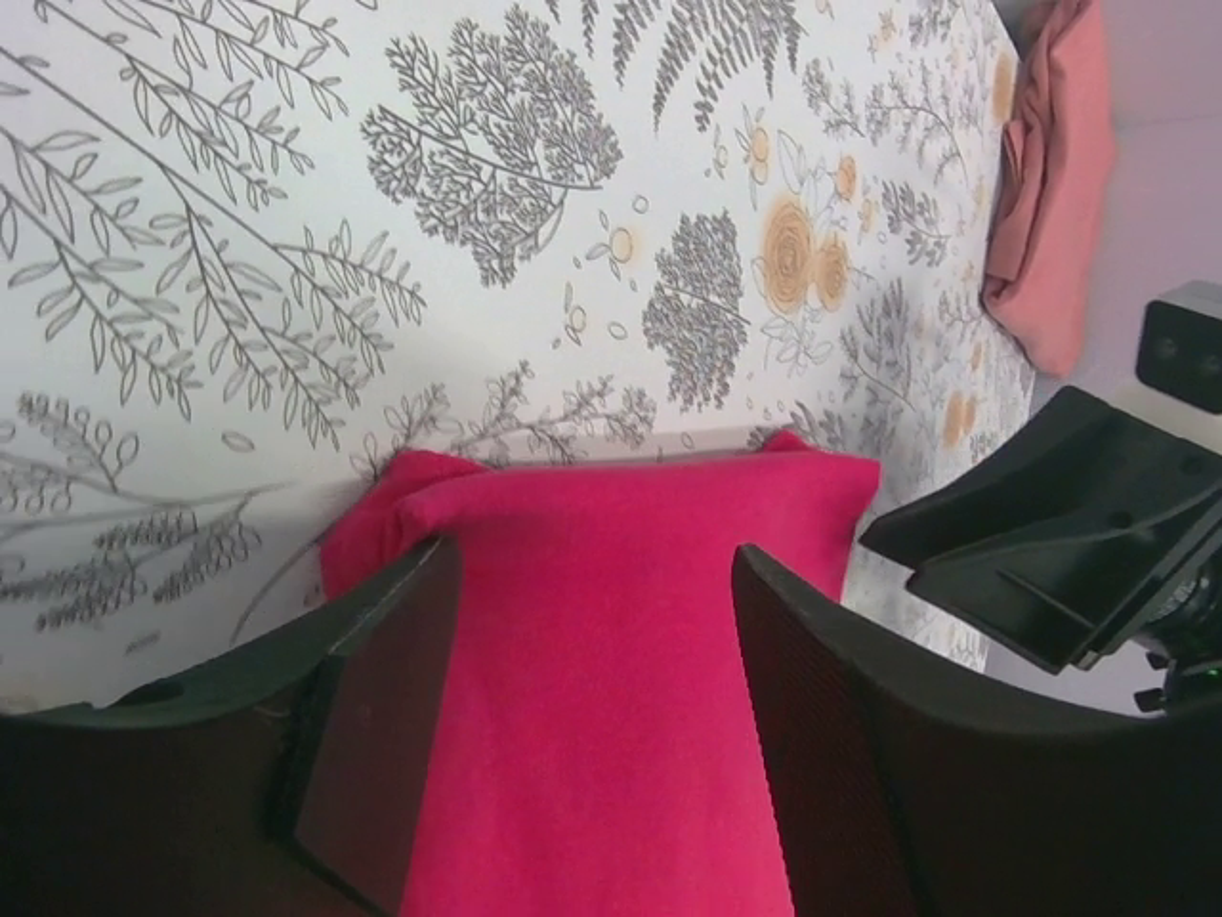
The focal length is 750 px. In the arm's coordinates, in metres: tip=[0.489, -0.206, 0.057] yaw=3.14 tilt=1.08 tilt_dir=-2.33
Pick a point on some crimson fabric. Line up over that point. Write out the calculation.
Crimson fabric: pixel (596, 788)
Spot straight below the gripper: (510, 536)
Gap right in the picture ≈ 0.026 m
Gap up in the picture ≈ -0.073 m
Picture right, in the arm's axes = (cos(yaw), sin(yaw)) = (cos(3.14), sin(3.14)) = (-1.000, 0.002)
Picture up, in the arm's axes = (-sin(yaw), cos(yaw)) = (-0.002, -1.000)
Move = gap right × picture right + gap up × picture up = 0.026 × (-1.000, 0.002) + (-0.073) × (-0.002, -1.000) = (-0.026, 0.073) m
Target = tip + move = (0.489, -0.206) + (-0.026, 0.073) = (0.463, -0.133) m
Length of the move = √((-0.026)² + 0.073²) = 0.077 m
Lined up before the move (within 0.02 m)? 0.077 ≥ 0.02, so no
